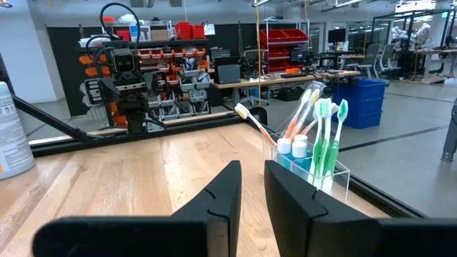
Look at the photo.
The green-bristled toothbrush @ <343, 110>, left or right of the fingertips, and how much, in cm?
right by 17.2
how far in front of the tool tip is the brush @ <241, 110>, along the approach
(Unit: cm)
34.7
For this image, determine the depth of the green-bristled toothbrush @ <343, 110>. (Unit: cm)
36.4
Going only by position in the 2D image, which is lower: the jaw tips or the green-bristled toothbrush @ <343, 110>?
the jaw tips
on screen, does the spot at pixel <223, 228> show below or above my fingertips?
below
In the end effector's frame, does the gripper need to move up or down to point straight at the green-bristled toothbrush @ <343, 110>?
down
